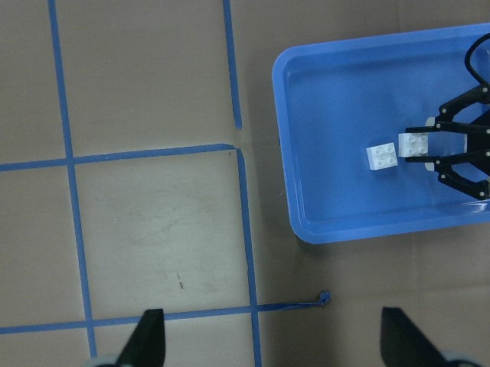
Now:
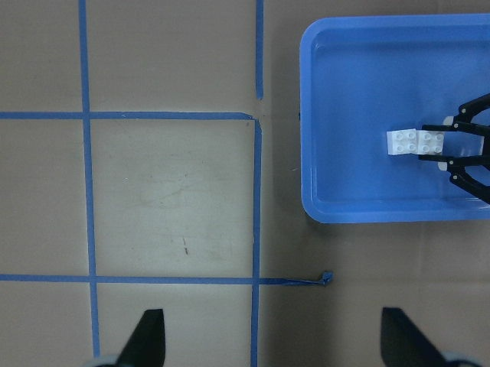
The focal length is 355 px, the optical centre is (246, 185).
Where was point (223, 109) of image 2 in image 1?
[205, 142]
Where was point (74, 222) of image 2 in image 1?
[66, 267]
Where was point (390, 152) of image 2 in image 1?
[371, 167]
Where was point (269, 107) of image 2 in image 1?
[249, 135]
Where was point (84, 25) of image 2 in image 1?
[61, 74]
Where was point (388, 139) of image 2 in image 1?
[368, 155]
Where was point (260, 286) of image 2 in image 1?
[259, 313]
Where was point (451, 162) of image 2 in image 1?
moved
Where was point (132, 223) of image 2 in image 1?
[124, 263]
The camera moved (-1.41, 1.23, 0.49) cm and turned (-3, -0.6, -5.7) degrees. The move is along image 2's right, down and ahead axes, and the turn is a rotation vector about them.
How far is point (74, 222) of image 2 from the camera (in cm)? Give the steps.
In image 1: (66, 267)
Lens distortion: small
Corrected for the turn = (66, 267) rotated by (3, 0.6, 5.7) degrees = (66, 230)
Disparity in x = 66 - 74 = -8 px, too small to triangulate
Estimated depth ≈ 51.4 cm
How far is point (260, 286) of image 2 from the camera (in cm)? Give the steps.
In image 1: (259, 313)
Lens distortion: small
Corrected for the turn = (259, 313) rotated by (3, 0.6, 5.7) degrees = (251, 293)
Disparity in x = 251 - 260 = -9 px, too small to triangulate
Estimated depth ≈ 52.2 cm
